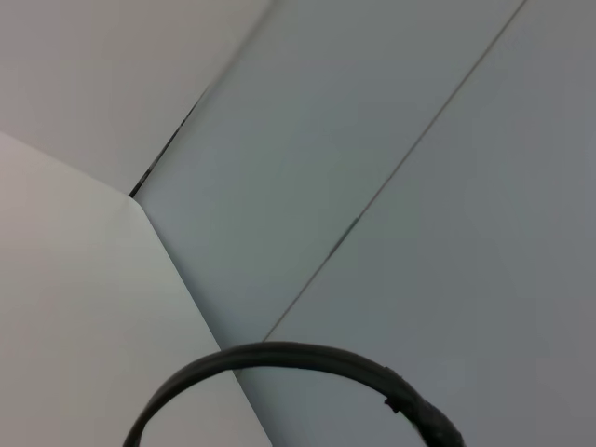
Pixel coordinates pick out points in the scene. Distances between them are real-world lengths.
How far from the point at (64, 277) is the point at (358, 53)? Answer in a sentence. The segment joining the point at (358, 53) and the point at (64, 277) has a length of 391 mm.
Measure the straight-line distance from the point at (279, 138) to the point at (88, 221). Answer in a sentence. The point at (279, 138) and the point at (88, 221) are 245 mm apart.
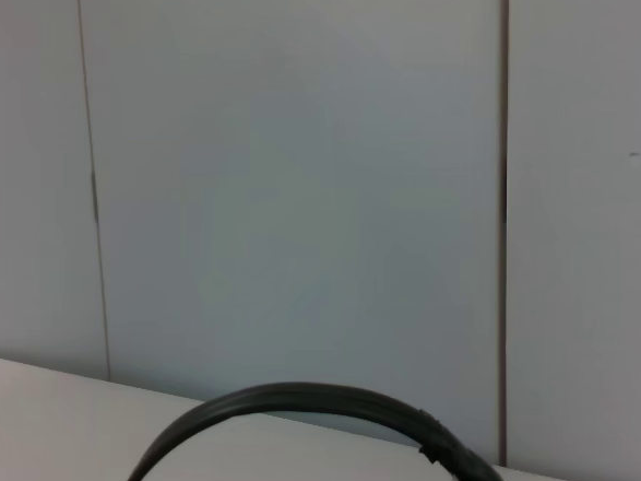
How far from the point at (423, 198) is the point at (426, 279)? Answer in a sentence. The segment joining the point at (426, 279) and the point at (423, 198) has a length of 59 mm.
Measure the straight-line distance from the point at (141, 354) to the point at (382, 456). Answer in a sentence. The point at (141, 354) and the point at (382, 456) are 273 mm apart.
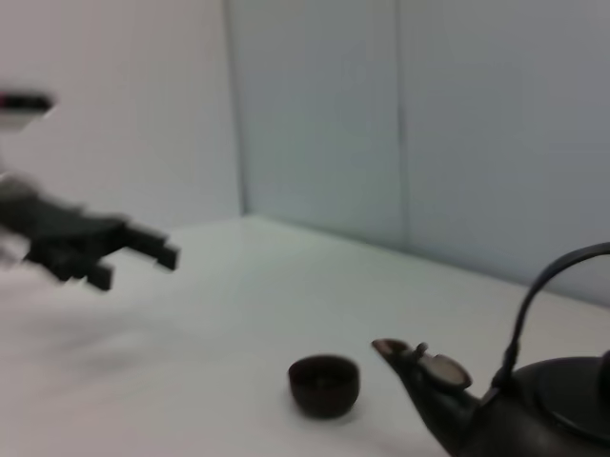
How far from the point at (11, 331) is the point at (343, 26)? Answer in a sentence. The segment joining the point at (343, 26) and the point at (11, 331) has a length of 554 mm.
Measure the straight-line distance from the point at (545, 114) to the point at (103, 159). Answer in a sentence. The point at (545, 114) and the point at (103, 159) are 628 mm apart.
